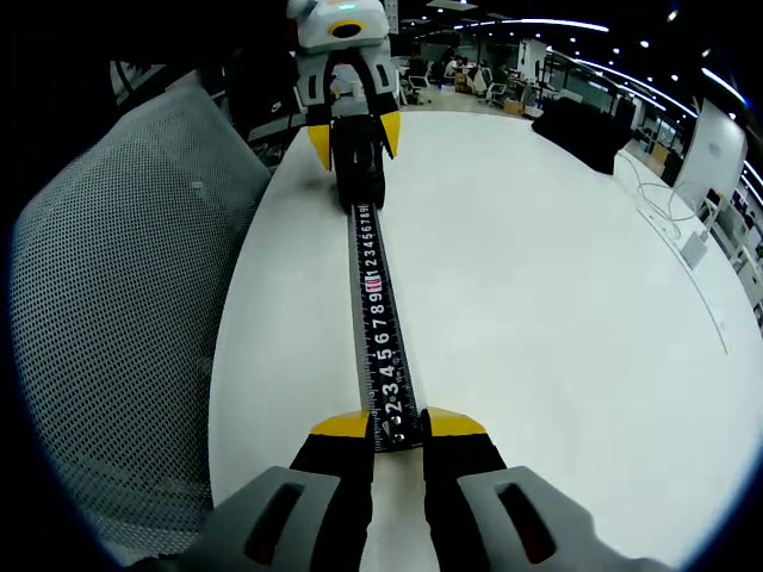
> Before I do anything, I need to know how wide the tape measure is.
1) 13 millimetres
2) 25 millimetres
2)
